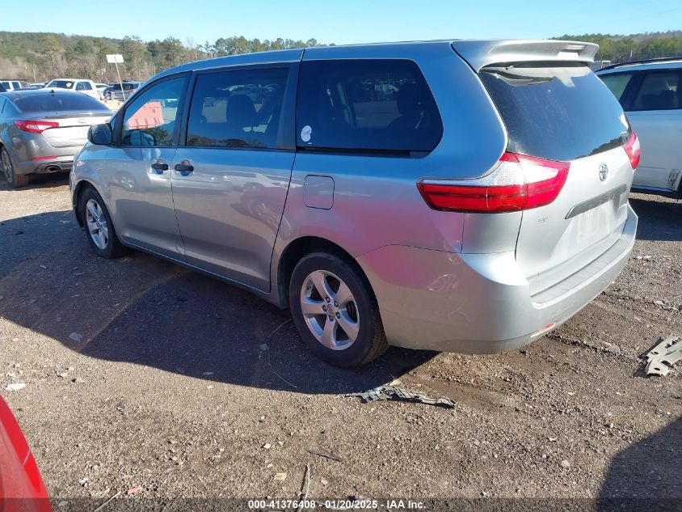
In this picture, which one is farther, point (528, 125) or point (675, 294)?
point (675, 294)

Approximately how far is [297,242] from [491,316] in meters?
1.33

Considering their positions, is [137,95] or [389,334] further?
[137,95]

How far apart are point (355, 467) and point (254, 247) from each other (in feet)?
5.55

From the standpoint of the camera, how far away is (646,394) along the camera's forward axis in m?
3.07

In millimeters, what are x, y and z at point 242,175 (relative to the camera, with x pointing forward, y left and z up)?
(3664, 663, 536)

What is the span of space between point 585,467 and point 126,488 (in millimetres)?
2119

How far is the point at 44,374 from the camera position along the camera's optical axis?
357 centimetres

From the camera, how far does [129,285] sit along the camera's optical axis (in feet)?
16.2

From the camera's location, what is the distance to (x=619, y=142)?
332cm

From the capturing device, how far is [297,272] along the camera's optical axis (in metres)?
3.48

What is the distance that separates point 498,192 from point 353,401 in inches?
56.4

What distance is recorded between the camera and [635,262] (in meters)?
5.04

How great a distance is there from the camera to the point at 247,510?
7.75 feet

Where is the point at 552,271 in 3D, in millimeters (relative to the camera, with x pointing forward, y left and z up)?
(2868, -1108, -80)

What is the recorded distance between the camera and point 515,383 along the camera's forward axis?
127 inches

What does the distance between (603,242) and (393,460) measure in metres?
1.84

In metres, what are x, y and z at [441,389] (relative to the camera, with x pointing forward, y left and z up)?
(3.22, -0.59, -0.78)

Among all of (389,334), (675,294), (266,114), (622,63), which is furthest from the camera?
(622,63)

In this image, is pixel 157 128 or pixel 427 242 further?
pixel 157 128

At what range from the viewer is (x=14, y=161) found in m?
9.50

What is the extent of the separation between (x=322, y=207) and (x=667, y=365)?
231 centimetres

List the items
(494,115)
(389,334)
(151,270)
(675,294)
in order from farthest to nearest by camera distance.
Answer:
(151,270), (675,294), (389,334), (494,115)
